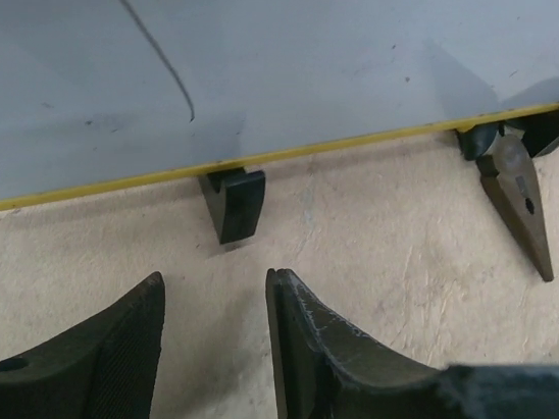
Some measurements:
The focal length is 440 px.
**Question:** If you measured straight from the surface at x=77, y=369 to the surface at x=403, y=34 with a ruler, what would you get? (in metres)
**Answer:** 0.095m

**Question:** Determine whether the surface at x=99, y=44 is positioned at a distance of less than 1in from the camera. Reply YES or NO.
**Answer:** NO

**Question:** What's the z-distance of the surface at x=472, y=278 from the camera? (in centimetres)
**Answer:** 19.9cm

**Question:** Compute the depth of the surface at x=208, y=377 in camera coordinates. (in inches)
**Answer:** 6.1in

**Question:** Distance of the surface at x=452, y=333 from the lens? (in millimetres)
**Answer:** 194mm

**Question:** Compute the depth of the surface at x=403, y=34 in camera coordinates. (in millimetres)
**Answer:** 101mm

